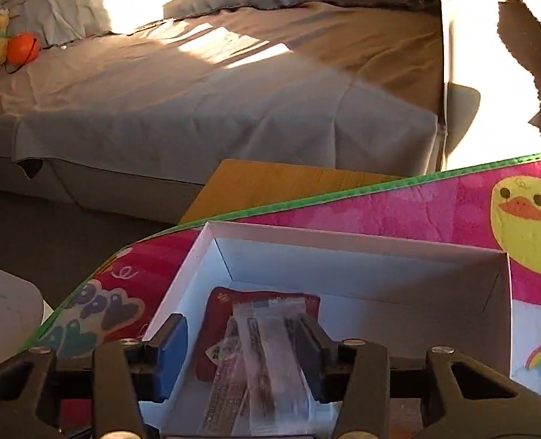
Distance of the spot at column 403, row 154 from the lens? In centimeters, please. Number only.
62.3
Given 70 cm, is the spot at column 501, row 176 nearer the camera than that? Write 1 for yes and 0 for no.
1
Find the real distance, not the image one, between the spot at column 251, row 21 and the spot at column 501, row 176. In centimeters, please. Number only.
86.3
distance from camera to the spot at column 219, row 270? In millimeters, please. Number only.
287
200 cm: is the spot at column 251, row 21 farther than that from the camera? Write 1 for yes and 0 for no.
0
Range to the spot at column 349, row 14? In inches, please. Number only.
36.5
